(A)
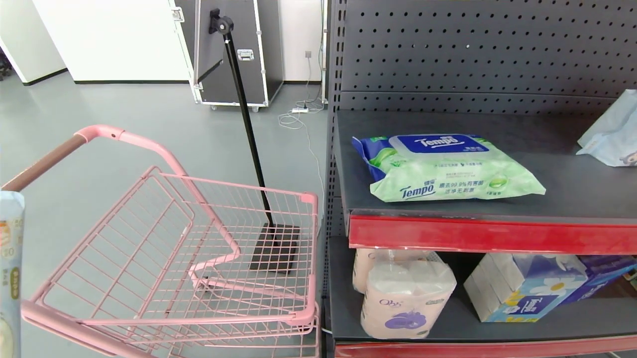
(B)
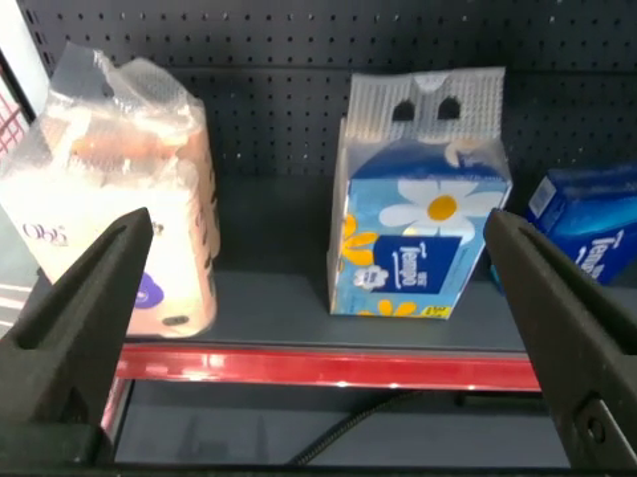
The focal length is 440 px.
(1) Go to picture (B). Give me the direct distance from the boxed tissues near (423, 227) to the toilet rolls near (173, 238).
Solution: The distance separating the boxed tissues near (423, 227) and the toilet rolls near (173, 238) is roughly 21.8 cm.
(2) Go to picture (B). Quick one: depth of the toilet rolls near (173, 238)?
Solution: From the lens, the toilet rolls near (173, 238) are about 36.6 cm away.
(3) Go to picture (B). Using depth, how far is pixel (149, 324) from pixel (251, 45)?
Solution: From pixel (149, 324) to pixel (251, 45) it is 34.1 cm.
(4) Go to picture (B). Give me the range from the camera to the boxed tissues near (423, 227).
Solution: The camera's distance to the boxed tissues near (423, 227) comes out to 39.1 cm.
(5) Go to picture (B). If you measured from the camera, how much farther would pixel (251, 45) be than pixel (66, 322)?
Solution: Measured from the camera, pixel (251, 45) sits behind pixel (66, 322) by 43.2 cm.
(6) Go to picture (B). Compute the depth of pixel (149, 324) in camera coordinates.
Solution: Pixel (149, 324) is at a depth of 42.4 cm.
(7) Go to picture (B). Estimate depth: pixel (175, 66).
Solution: Relative to the camera, pixel (175, 66) sits at a depth of 52.5 cm.
